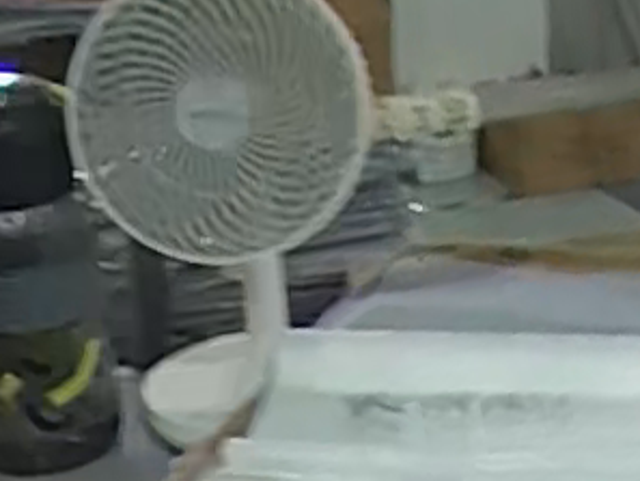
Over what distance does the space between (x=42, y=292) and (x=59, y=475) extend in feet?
0.339

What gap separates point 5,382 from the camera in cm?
72.7

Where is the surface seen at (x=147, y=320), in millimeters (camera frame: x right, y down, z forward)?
(-150, 70, 1148)

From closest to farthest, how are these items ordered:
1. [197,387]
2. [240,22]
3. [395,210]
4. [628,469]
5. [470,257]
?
[628,469], [240,22], [197,387], [470,257], [395,210]

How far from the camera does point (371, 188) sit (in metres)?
1.150

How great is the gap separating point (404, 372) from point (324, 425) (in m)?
0.066

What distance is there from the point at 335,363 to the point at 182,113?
0.174 meters

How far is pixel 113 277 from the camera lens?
1.097 meters

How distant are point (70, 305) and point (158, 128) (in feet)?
0.418

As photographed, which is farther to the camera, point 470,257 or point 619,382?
point 470,257

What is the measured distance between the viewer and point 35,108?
0.698 metres

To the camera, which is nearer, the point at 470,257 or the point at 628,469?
the point at 628,469

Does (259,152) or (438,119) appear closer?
(259,152)

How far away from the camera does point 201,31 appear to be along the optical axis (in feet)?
2.211

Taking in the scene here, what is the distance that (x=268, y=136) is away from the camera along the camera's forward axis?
2.262 feet

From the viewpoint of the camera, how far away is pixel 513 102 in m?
0.926

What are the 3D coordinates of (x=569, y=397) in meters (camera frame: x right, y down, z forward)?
(0.139, 0.088, 0.710)

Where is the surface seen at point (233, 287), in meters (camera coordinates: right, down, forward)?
(-0.072, 0.040, 1.089)

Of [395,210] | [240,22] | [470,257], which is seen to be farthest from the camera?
[395,210]

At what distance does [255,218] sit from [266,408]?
115 mm

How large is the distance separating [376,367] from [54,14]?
1945mm

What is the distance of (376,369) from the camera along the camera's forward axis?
73.6 cm

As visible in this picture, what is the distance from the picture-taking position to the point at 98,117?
28.77 inches
